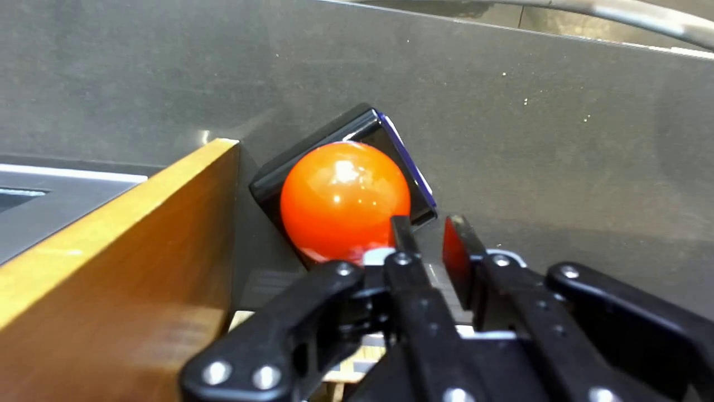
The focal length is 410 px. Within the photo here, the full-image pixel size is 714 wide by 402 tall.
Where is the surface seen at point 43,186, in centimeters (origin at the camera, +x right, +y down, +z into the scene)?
(-22.7, -1.2, 29.6)

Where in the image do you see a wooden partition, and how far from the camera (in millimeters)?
(151, 279), 182 millimeters

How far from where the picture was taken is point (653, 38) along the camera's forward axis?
44.1 centimetres

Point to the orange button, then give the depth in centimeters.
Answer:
(346,197), 23.1 centimeters

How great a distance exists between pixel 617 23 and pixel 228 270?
46.9 cm

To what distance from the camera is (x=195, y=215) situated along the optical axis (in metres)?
0.238

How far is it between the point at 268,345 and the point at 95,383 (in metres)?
0.093

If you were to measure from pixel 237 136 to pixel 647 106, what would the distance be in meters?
0.363

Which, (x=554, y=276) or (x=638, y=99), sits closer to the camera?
(x=554, y=276)

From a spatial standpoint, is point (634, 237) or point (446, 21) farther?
point (634, 237)

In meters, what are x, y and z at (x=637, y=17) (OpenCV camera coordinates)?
(0.290, -0.192, 0.425)

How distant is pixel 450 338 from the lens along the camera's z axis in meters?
0.086

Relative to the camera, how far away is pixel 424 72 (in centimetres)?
34.6

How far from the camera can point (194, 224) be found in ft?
0.790

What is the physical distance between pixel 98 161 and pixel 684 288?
578mm

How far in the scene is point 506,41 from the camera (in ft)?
1.123

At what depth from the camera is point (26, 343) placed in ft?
0.339

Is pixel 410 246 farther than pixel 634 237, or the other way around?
pixel 634 237

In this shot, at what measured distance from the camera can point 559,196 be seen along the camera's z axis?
1.264 ft
